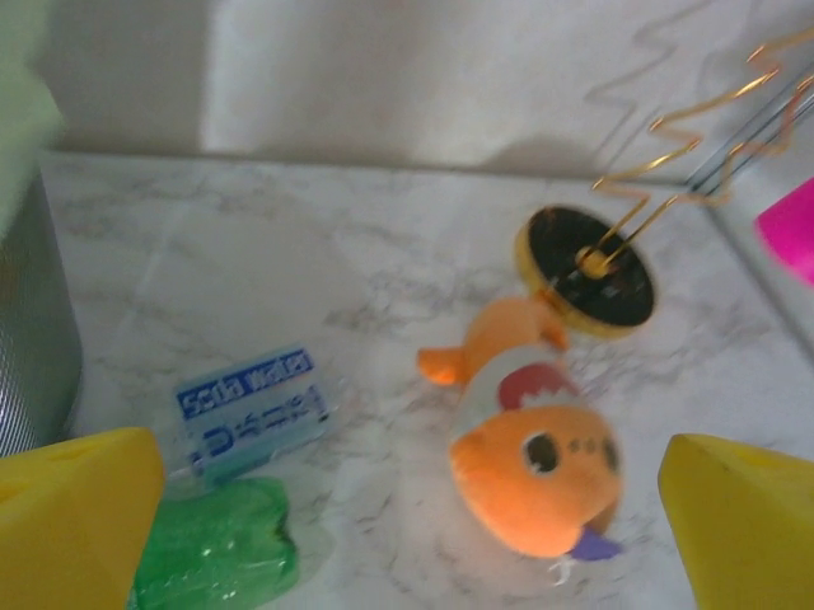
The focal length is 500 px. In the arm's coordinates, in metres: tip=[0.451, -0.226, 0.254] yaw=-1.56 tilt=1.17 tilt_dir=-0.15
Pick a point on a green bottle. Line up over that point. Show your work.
Green bottle: pixel (218, 553)
Going straight down, the gripper lands at: (276, 576)
Gap right in the picture: about -0.029 m
Gap up in the picture: about 0.007 m
Picture right, in the arm's axes = (cos(yaw), sin(yaw)) = (cos(-1.56), sin(-1.56)) = (0.011, -1.000)
Picture up, in the arm's axes = (-sin(yaw), cos(yaw)) = (1.000, 0.011)
Move = gap right * picture right + gap up * picture up = -0.029 * (0.011, -1.000) + 0.007 * (1.000, 0.011) = (0.007, 0.029) m
Target = tip + move = (0.451, -0.226) + (0.007, 0.029) = (0.458, -0.197) m
Length of the move = sqrt(0.007^2 + 0.029^2) = 0.030 m
Lined up to begin with (within 0.02 m)? 0.030 >= 0.02, so no
